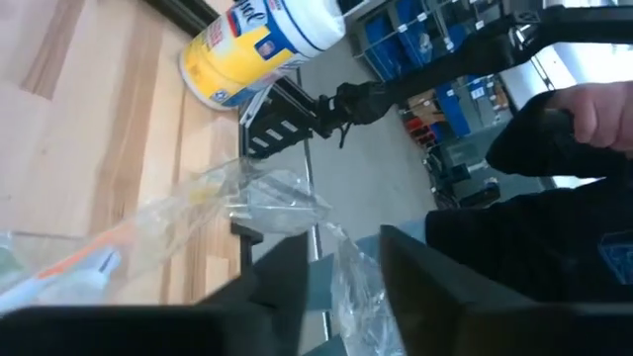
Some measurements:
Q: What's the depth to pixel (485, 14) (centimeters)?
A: 445.9
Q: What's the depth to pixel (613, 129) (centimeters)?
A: 37.2
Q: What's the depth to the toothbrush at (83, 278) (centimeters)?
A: 25.4
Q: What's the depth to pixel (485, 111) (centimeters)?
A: 541.1
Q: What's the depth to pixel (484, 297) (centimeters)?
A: 6.0
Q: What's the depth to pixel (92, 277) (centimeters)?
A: 26.1
